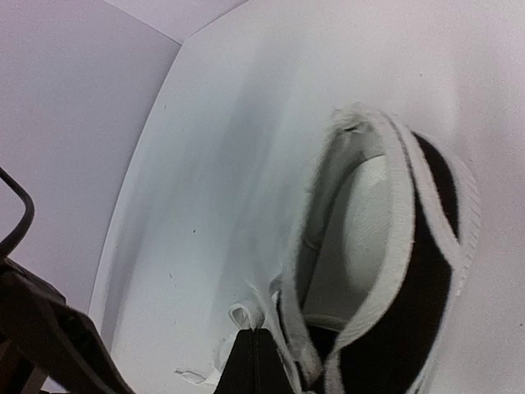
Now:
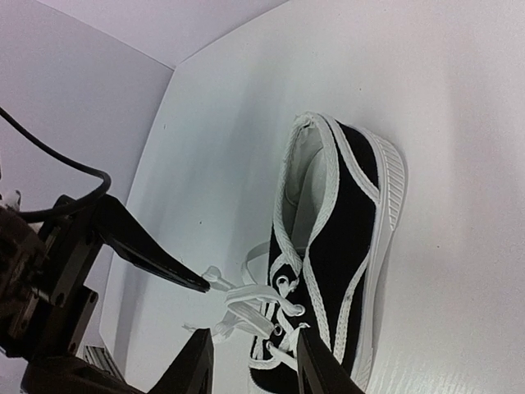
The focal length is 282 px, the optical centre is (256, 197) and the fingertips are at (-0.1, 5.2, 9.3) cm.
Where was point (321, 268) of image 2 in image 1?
[360, 390]
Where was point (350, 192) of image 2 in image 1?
[423, 256]
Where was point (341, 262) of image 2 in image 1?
[391, 376]
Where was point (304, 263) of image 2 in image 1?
[329, 364]
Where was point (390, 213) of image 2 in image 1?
[462, 274]
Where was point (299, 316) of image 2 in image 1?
out of view
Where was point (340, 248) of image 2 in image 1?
[394, 355]
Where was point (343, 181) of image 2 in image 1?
[416, 242]
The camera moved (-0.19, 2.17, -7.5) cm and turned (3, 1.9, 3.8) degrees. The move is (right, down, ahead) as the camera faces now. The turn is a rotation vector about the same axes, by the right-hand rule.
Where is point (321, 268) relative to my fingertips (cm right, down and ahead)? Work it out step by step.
Match in image 1: (360, 390)
Lens distortion: too large to triangulate
Depth ~ 14.5 cm
Right of the camera ~ 3.5 cm
Down from the camera ~ 3.8 cm
Offset = (right, down, depth) - fingertips = (3.5, 3.8, 14.5) - (-0.1, 5.2, 9.3) = (3.6, -1.4, 5.2) cm
Between the fingers? no
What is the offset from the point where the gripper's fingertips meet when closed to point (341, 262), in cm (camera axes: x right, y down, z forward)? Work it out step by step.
Match in image 1: (391, 376)
Lens distortion: too large to triangulate
Depth ~ 14.5 cm
Right of the camera ~ 4.6 cm
Down from the camera ~ 3.5 cm
Offset = (right, down, depth) - fingertips = (4.6, 3.5, 14.5) - (-0.1, 5.2, 9.3) = (4.7, -1.7, 5.2) cm
Between the fingers? no
